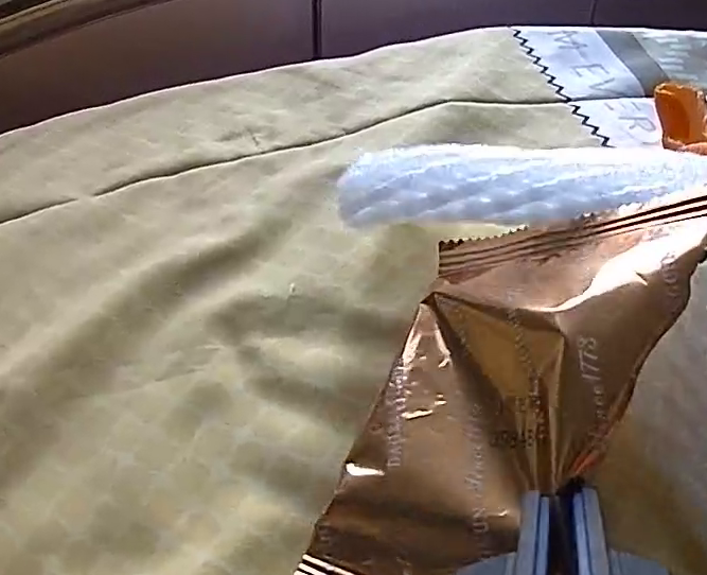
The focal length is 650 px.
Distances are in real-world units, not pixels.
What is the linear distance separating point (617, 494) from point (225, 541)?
9.7 centimetres

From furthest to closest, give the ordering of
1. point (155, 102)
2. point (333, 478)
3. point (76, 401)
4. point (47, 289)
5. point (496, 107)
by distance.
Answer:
point (155, 102), point (496, 107), point (47, 289), point (76, 401), point (333, 478)

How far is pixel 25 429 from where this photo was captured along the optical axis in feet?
0.57

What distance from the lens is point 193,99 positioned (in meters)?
0.32

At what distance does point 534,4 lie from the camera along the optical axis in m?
0.63

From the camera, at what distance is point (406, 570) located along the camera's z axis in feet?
0.43

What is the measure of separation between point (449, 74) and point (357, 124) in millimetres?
59

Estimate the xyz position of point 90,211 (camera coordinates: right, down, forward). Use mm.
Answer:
(-110, -32, 253)

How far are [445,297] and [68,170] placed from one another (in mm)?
211

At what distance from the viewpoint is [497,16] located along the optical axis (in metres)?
0.62

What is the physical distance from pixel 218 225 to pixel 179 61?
0.32 meters

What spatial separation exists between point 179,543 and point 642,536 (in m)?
0.11

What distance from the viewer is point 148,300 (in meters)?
0.21

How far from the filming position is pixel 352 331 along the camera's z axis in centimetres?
19.4

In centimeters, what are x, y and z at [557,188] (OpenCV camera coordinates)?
(5.8, -2.9, 18.1)

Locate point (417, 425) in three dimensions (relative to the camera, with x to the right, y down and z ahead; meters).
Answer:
(0.013, 0.030, 0.140)

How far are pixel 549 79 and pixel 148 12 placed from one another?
320mm

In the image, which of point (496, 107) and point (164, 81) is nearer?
point (496, 107)

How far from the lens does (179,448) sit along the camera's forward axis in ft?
0.55

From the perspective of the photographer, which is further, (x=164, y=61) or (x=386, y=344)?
(x=164, y=61)

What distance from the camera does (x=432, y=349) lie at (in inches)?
5.87

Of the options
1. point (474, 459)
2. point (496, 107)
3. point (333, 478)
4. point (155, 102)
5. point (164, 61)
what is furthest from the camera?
point (164, 61)

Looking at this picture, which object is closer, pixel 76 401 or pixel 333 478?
pixel 333 478
